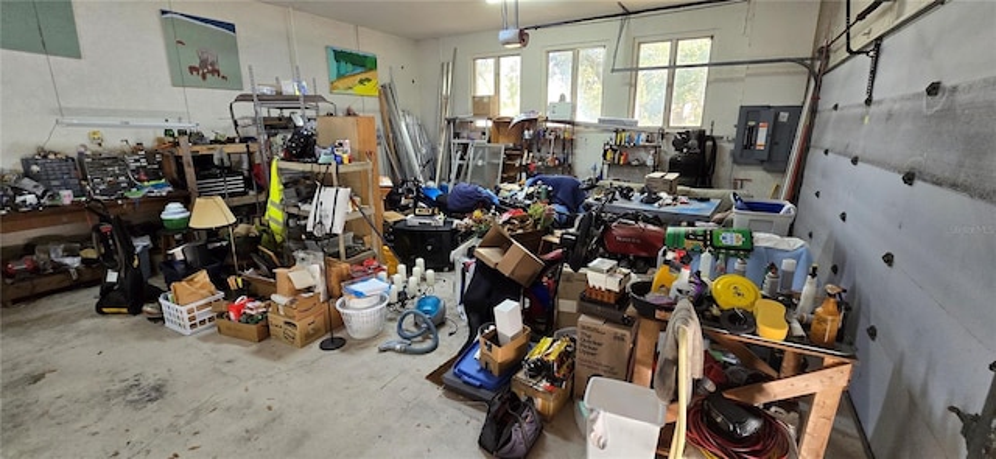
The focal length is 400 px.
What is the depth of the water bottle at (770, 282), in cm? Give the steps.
Opposite edges: (774, 263), (768, 297)
Actual size ≈ 17.4 cm
Apparent size = √((774 − 768)² + (297 − 263)²) = 35 px
Depth = focal length × actual size ÷ apparent size = 400 × 17.4 ÷ 35 = 198.9 cm
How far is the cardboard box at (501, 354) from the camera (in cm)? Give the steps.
Opposite edges: (479, 349), (528, 349)
Actual size ≈ 27.4 cm
Apparent size = 528 − 479 = 49 px
Depth = focal length × actual size ÷ apparent size = 400 × 27.4 ÷ 49 = 223.7 cm
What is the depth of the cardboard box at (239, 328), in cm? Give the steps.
Opposite edges: (216, 328), (269, 332)
Actual size ≈ 37.6 cm
Apparent size = √((269 − 216)² + (332 − 328)²) = 53 px
Depth = focal length × actual size ÷ apparent size = 400 × 37.6 ÷ 53 = 283.8 cm
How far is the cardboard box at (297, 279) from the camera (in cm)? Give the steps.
Opposite edges: (275, 282), (315, 282)
Actual size ≈ 27.5 cm
Apparent size = 315 − 275 = 40 px
Depth = focal length × actual size ÷ apparent size = 400 × 27.5 ÷ 40 = 275.0 cm
